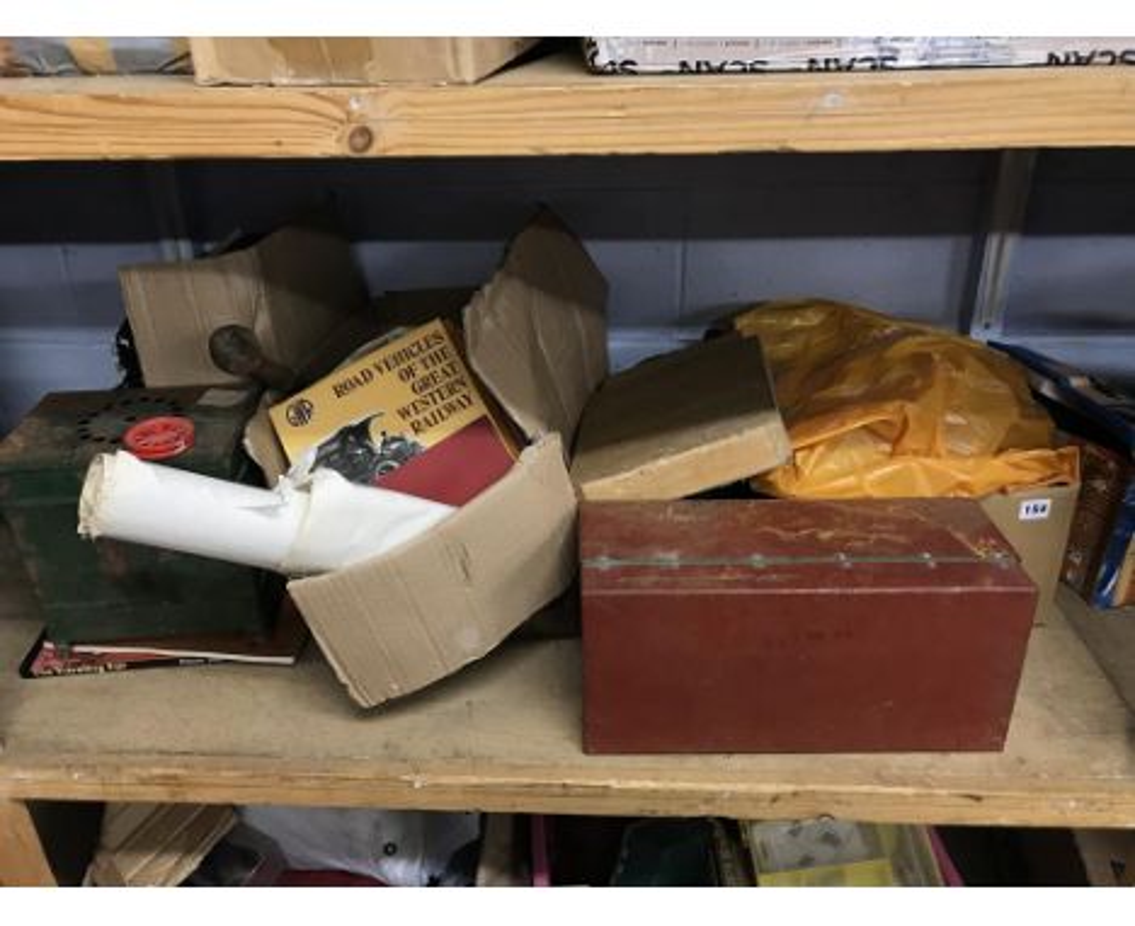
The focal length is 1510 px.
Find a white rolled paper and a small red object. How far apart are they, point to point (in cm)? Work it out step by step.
White rolled paper: pixel (248, 515), depth ≈ 135.6 cm
Small red object: pixel (161, 437), depth ≈ 148.3 cm
Offset across the image ≈ 13.4 cm
Depth offset = 148.3 - 135.6 = 12.7 cm
Distance = sqrt(offset across the image^2 + depth offset^2) = sqrt(13.4^2 + 12.7^2) = 18.5 cm
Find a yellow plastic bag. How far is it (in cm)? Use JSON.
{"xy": [898, 408], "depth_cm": 156.8}
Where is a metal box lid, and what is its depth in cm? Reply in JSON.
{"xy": [794, 549], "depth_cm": 141.4}
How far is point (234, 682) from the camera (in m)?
1.574
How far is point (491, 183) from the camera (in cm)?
190.8
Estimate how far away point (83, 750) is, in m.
1.489
